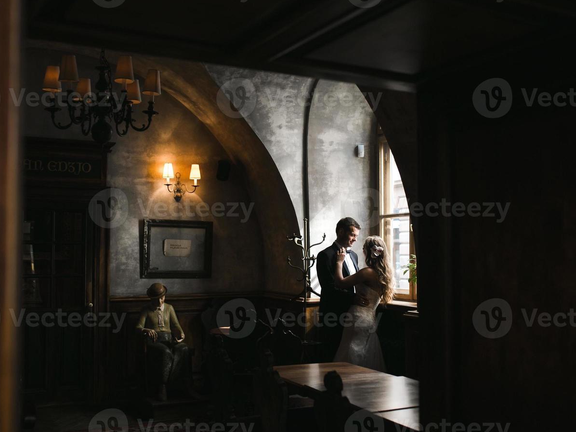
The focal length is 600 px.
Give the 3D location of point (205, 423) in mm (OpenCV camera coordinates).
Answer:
(-854, 2152, 6193)

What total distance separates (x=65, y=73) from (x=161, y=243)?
2.91 meters

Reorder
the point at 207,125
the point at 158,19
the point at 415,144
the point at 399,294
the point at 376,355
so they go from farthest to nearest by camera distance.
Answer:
1. the point at 207,125
2. the point at 399,294
3. the point at 376,355
4. the point at 415,144
5. the point at 158,19

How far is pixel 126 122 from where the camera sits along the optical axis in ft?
18.7

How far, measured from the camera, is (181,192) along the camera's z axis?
7498mm

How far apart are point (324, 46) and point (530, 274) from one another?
95cm

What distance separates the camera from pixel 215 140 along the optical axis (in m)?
7.75

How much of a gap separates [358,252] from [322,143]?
1342mm

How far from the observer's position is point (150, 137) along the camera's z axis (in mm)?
7355

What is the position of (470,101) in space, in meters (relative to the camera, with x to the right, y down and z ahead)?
(0.62, -0.39, 2.06)

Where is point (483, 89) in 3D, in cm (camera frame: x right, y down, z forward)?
(64, -42, 201)

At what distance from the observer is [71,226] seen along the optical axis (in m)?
7.02

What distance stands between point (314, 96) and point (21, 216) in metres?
6.67

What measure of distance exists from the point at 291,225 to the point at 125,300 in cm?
218

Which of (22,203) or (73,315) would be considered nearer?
(22,203)

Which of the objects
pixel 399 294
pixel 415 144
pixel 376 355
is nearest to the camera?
pixel 415 144

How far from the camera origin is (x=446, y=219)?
217 cm

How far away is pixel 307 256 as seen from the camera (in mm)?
6629

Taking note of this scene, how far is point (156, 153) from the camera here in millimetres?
7382

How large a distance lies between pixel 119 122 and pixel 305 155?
2.25m

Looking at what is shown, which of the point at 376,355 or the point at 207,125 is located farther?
the point at 207,125

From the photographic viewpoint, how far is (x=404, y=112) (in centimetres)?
399

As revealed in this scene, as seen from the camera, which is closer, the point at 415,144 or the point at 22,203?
the point at 22,203
